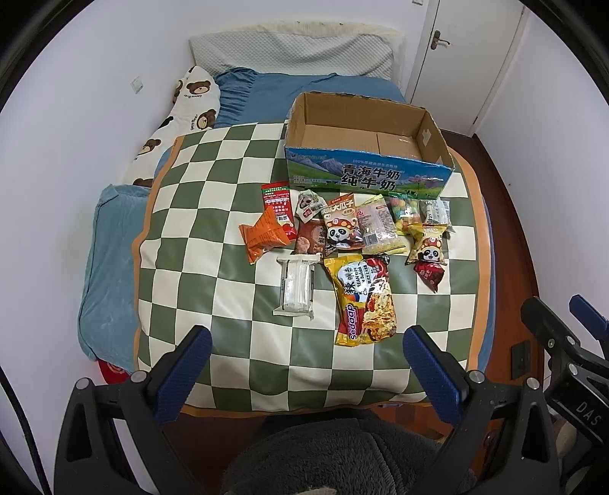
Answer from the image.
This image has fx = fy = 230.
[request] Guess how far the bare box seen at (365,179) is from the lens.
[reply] 0.449 metres
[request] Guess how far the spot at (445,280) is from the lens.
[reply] 0.413 metres
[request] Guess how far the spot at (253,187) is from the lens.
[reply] 0.503 metres
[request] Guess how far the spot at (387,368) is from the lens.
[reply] 0.384 metres
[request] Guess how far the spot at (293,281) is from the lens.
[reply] 0.414 metres
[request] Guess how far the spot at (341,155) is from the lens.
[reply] 0.401 metres
